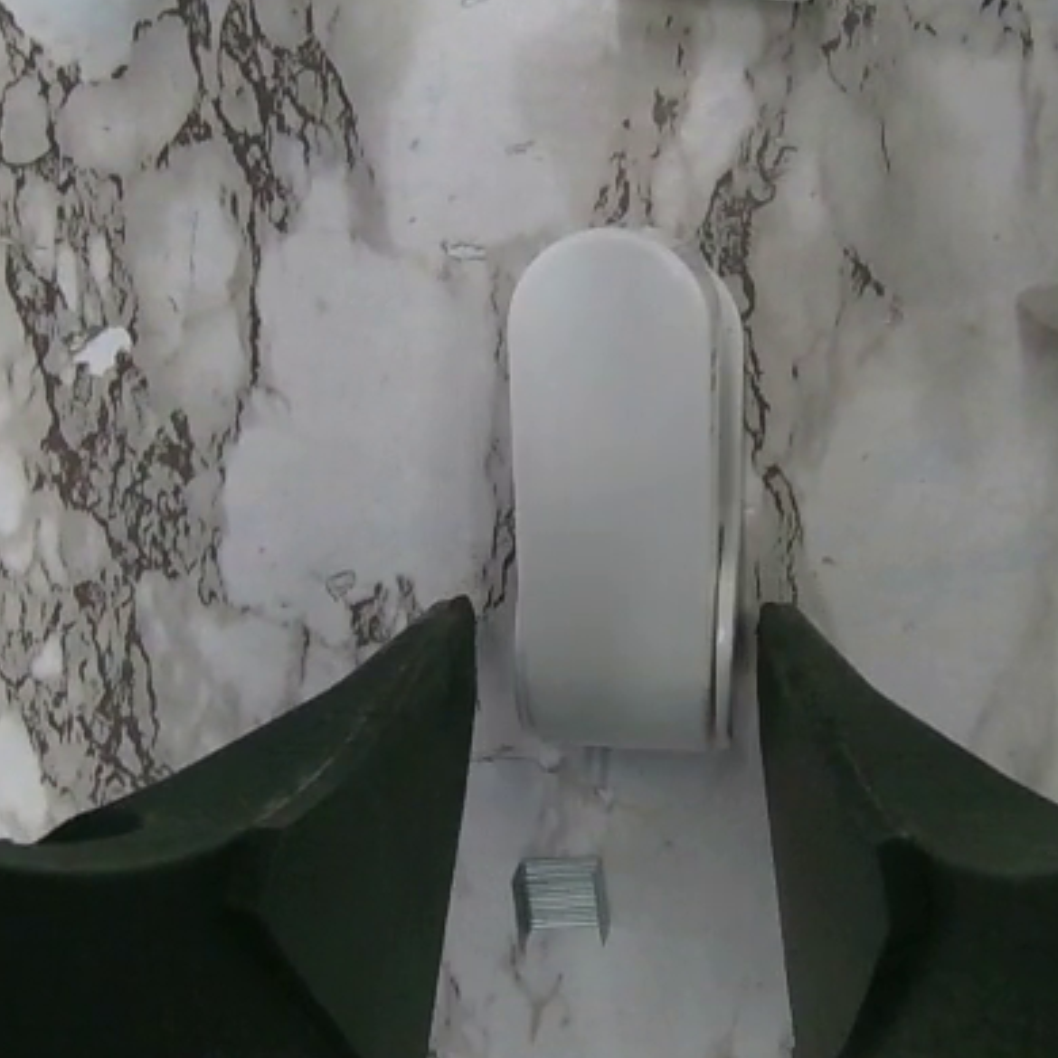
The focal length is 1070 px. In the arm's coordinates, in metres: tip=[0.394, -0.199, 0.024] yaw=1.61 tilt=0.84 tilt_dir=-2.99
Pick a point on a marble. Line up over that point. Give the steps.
Marble: at (196, 136)
Where the gripper would land: (617, 630)
Gap right in the image ≈ -0.062 m
Gap up in the image ≈ 0.071 m
Image right, in the arm's axes = (cos(yaw), sin(yaw)) = (cos(1.61), sin(1.61)) = (-0.039, 0.999)
Image up, in the arm's axes = (-sin(yaw), cos(yaw)) = (-0.999, -0.039)
Move = gap right · image right + gap up · image up = -0.062 · (-0.039, 0.999) + 0.071 · (-0.999, -0.039) = (-0.069, -0.065) m
Target = tip + move = (0.394, -0.199) + (-0.069, -0.065) = (0.325, -0.264) m
Length of the move = √((-0.069)² + (-0.065)²) = 0.095 m
Lined up to begin with (within 0.02 m)? 0.095 ≥ 0.02, so no
